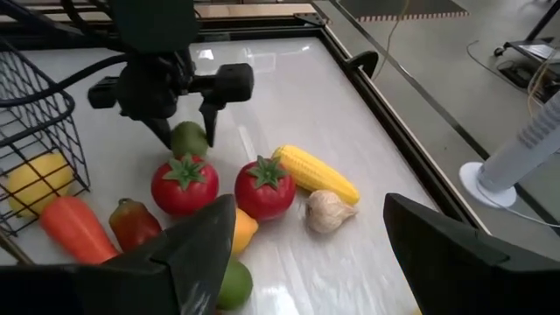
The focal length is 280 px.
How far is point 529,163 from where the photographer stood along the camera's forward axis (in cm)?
128.6

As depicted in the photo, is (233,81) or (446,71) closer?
(233,81)

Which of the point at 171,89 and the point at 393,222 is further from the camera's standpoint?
the point at 171,89

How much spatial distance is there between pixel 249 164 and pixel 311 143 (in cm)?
13.9

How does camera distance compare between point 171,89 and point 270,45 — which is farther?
point 270,45

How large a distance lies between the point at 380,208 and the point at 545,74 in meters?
2.827

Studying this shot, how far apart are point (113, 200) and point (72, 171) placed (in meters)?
0.055

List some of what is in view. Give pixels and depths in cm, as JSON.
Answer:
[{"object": "carrot", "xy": [75, 229], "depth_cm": 27.6}, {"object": "red pepper", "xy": [132, 222], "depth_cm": 28.8}]

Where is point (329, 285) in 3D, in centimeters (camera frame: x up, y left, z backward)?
(-13.4, -4.9, -30.1)

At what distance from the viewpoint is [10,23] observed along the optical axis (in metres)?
0.505

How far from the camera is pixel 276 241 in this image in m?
0.326

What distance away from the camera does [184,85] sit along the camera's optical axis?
286 millimetres

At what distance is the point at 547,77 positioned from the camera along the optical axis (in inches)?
88.29

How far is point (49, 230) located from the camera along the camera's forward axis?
27.5 centimetres

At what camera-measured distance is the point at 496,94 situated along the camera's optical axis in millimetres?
2197

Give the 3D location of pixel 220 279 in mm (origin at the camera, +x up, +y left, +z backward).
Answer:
(-38, 20, -90)

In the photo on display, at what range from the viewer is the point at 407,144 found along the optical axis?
0.434 metres

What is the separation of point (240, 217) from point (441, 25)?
11.337 ft
